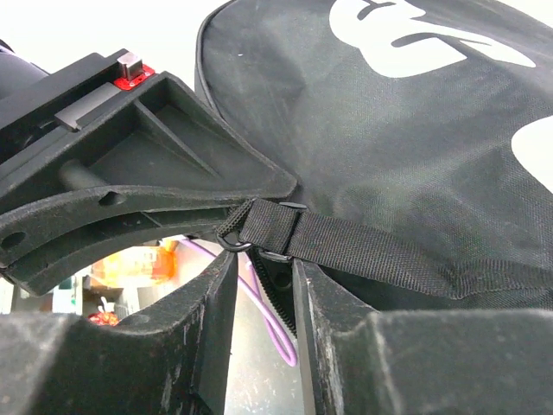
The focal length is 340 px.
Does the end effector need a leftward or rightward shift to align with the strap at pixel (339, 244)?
Right, I think.
